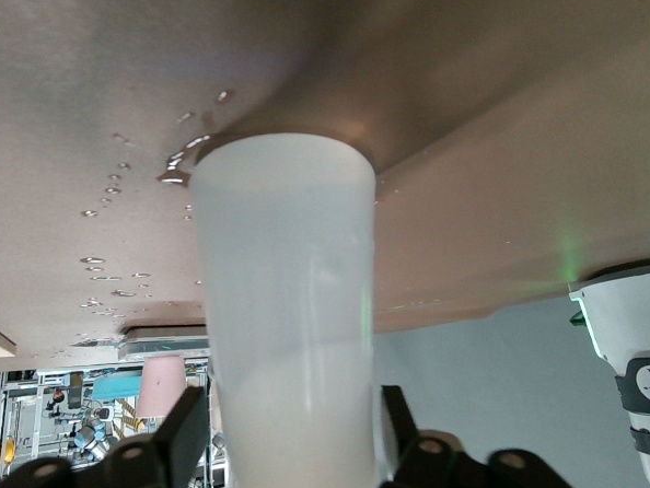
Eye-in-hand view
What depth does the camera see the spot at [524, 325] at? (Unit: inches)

approx. 54.6 in

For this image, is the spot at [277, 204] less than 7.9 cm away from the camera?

nope

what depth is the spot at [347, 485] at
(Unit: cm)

approx. 13.6 cm

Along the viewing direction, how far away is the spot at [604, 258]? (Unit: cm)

approx. 40.5 cm

